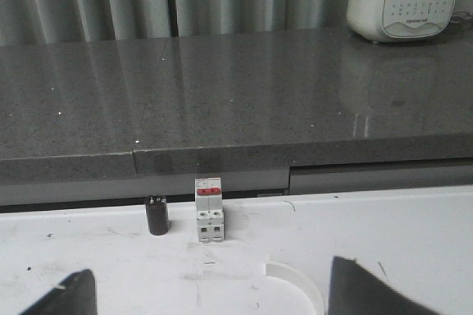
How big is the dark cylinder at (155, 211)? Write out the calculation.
Real size ≈ 5.6 cm
Edge pixels: (154, 196), (159, 235)
Apparent size = √((159 − 154)² + (235 − 196)²) = 39 px
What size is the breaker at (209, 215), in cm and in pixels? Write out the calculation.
Real size ≈ 8.4 cm
Edge pixels: (207, 178), (211, 241)
Apparent size = √((211 − 207)² + (241 − 178)²) = 63 px
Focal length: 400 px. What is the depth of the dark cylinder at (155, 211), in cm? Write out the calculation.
Distance = focal length × real size / apparent size = 400 × 5.6 / 39 = 57.4 cm
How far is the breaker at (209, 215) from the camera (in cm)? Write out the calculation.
Distance = focal length × real size / apparent size = 400 × 8.4 / 63 = 53.3 cm
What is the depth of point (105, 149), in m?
0.577
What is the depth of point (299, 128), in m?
0.595
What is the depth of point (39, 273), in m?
0.514
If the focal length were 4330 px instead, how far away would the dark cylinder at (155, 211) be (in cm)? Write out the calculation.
Distance = focal length × real size / apparent size = 4330 × 5.6 / 39 = 621.7 cm
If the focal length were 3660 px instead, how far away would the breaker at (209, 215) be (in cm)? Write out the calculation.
Distance = focal length × real size / apparent size = 3660 × 8.4 / 63 = 488.0 cm
